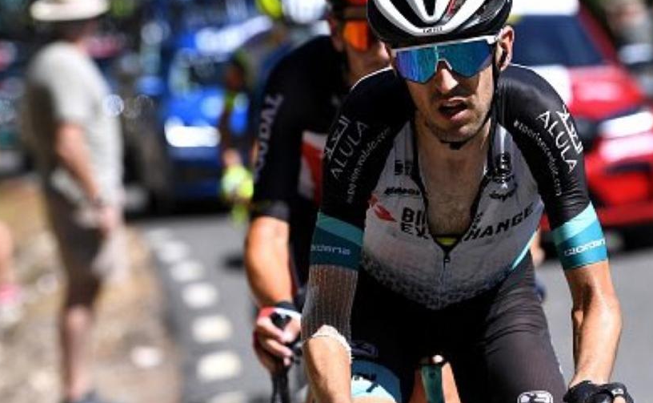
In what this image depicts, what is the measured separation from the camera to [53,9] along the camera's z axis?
66.7 feet

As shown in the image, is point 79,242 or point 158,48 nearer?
point 79,242

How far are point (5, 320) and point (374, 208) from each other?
65.3 feet

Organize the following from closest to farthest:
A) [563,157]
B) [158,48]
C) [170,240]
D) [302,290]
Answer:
[563,157]
[302,290]
[170,240]
[158,48]

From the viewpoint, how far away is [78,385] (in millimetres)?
19836

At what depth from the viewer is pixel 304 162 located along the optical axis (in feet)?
41.0

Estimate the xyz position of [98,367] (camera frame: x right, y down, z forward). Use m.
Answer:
(-1.38, 1.00, 23.96)

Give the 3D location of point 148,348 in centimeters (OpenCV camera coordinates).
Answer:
(-109, 89, 2424)

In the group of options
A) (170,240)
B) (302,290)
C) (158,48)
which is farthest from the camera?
(158,48)

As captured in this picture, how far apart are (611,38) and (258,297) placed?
42702 millimetres

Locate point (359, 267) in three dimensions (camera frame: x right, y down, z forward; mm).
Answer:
(82, 162, 9814)

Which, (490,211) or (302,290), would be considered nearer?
(490,211)

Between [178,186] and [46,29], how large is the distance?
47.3 ft

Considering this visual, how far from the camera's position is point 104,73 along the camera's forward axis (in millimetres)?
56333

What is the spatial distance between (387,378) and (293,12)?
10036mm

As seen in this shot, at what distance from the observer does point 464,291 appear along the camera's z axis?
10.1 metres

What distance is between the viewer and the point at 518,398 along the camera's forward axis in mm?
9485

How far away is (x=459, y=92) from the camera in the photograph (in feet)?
29.2

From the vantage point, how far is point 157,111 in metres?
38.9

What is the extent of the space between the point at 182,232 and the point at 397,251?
2694 cm

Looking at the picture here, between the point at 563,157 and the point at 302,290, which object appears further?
the point at 302,290

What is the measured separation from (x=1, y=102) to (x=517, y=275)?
59.6 m

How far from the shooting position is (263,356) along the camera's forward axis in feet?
35.6
